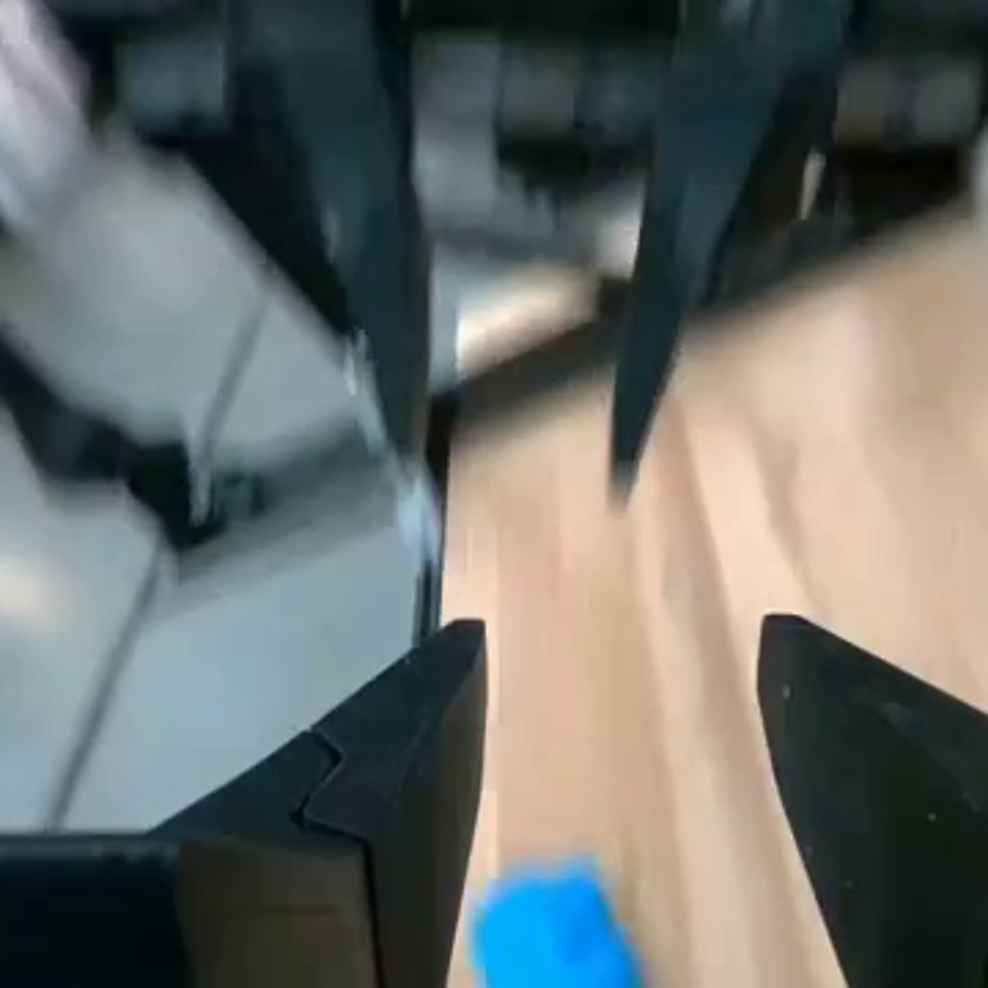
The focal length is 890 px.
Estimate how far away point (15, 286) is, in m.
5.13
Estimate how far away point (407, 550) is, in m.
0.63
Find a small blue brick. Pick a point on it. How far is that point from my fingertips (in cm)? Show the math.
Where the fingertips would meet: at (620, 650), depth ≈ 10.9 cm
Small blue brick: at (550, 945), depth ≈ 35.6 cm
Forward = object depth − fingertip depth = 35.6 − 10.9 = 24.7 cm
Right of the fingertips ≈ -0.4 cm
Down from the fingertips ≈ 16.2 cm
Straight-line distance = √(forward² + right² + down²) = √(24.7² + (-0.4)² + 16.2²) = 29.5 cm
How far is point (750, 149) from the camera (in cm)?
15.1
